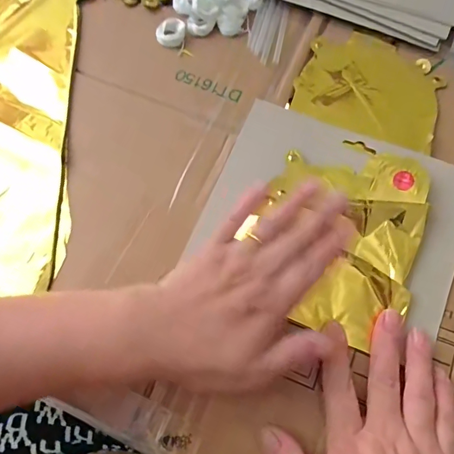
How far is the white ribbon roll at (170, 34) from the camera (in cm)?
39.5
